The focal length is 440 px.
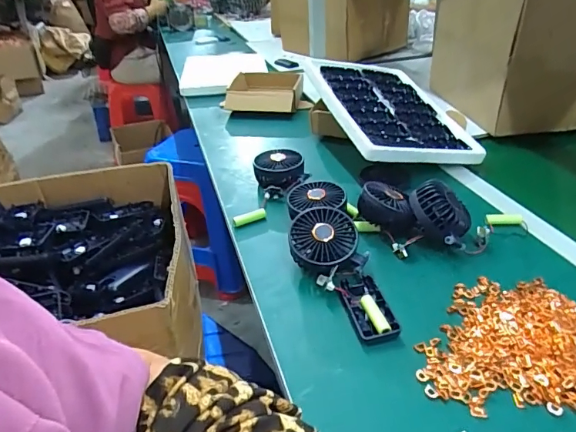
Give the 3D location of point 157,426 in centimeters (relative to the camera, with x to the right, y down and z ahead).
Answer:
(-7.7, 12.5, 27.4)

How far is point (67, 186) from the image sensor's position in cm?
73.7

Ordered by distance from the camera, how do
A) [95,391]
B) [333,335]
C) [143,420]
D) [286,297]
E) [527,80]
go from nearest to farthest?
[95,391] < [143,420] < [333,335] < [286,297] < [527,80]

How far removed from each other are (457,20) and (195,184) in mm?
838

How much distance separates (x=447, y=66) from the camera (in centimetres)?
101.4

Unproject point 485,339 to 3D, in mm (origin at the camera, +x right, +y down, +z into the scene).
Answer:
(204, 126, 448)

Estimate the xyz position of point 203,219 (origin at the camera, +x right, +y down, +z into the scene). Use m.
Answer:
(-0.262, 0.009, 1.406)

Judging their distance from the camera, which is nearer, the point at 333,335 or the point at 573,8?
the point at 333,335

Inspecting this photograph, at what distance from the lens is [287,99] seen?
1.022 m

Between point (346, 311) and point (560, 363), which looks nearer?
point (560, 363)

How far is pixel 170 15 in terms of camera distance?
189.0 centimetres

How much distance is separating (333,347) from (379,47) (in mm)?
1204

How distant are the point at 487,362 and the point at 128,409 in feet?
1.074

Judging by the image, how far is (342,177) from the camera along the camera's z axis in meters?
0.762

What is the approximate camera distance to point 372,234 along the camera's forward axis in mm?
608

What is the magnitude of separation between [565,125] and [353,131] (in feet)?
1.496

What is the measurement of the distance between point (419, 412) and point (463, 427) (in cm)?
3.9

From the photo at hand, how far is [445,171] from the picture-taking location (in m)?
0.734

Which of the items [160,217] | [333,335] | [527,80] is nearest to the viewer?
[333,335]

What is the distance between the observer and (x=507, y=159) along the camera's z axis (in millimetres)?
851

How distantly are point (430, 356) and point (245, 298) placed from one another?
3.580 feet

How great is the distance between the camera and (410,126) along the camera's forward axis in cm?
78.0

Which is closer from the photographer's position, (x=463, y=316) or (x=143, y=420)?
(x=143, y=420)
